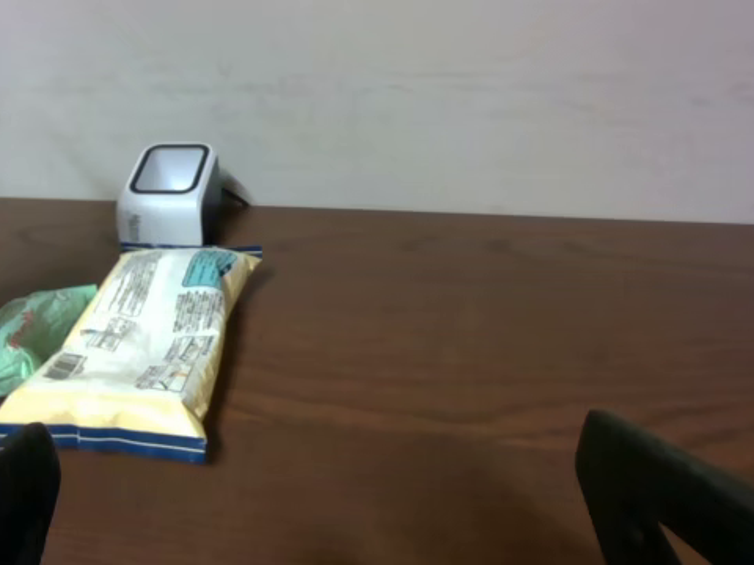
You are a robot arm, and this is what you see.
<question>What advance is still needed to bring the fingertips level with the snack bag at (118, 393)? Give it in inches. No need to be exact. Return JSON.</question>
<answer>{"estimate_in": 7}</answer>
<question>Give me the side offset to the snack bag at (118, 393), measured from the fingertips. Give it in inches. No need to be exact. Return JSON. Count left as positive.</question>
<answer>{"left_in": 4}</answer>
